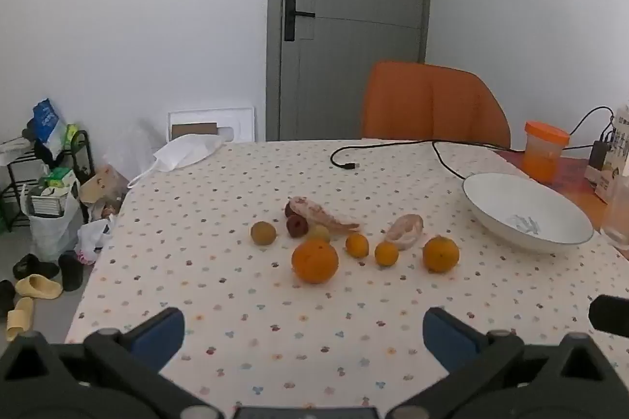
Quick one: is the large orange seen at (316,261) under 0.02 m wide? Format: JSON
Answer: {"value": false}
distance the dark brown fruit seen at (297,226) and the large orange seen at (316,261)
Answer in m. Format: JSON
Answer: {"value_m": 0.086}
Which of the large orange seen at (316,261) and the white plate seen at (521,210) is at the greater distance from the camera? Format: JSON
Answer: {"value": "white plate"}
